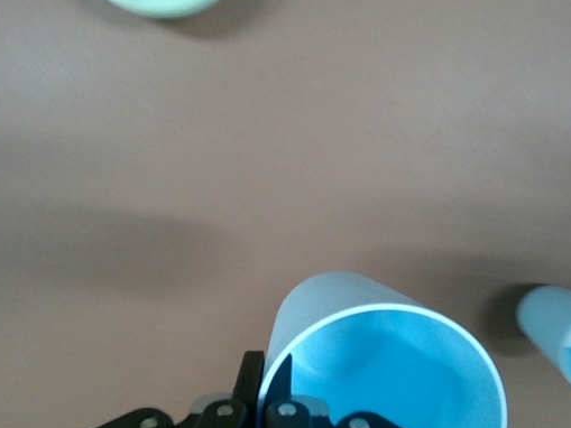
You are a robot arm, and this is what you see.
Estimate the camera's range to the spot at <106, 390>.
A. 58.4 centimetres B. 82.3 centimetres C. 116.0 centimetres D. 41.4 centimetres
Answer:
D.
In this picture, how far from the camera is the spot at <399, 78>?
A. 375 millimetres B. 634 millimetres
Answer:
A.
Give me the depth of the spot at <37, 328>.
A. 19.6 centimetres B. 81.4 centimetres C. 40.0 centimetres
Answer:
C.
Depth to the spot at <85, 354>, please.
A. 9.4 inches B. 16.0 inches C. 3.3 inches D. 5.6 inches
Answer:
B.
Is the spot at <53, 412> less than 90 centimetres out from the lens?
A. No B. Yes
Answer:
B.
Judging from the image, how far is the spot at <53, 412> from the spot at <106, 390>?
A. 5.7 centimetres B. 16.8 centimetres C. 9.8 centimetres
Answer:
A.
